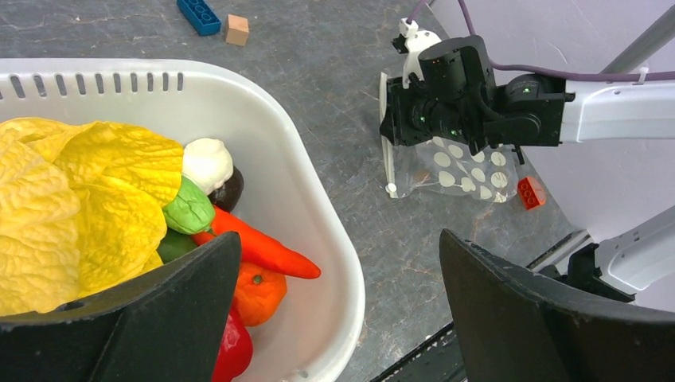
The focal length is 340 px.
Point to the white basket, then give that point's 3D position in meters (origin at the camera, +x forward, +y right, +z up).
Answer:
[271, 135], at (0.333, -0.070, 0.055)

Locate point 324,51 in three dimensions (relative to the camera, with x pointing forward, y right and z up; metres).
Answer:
(0.626, -0.034, 0.257)

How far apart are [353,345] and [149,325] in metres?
0.204

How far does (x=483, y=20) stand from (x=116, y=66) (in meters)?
0.863

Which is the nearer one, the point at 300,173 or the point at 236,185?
the point at 300,173

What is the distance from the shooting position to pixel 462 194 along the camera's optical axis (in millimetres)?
622

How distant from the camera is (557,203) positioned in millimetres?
808

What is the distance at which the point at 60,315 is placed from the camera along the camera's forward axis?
0.062 metres

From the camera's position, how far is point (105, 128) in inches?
7.75

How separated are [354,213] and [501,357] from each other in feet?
1.340

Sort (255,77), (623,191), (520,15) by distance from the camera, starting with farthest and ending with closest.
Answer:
(520,15) → (623,191) → (255,77)

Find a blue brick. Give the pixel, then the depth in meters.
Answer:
(198, 15), 0.499 meters

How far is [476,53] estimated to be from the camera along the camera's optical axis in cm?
35.8

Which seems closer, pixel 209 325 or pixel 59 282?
pixel 209 325

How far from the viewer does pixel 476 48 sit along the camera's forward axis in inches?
13.98

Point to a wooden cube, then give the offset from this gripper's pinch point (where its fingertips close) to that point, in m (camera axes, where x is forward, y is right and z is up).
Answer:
(236, 29), offset (0.359, -0.156, 0.260)

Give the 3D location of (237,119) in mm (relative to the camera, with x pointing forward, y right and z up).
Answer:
(339, -104, 71)

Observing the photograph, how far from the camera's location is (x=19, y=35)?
1.271 ft

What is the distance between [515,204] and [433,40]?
0.406 meters

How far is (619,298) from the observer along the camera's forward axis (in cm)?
46.3
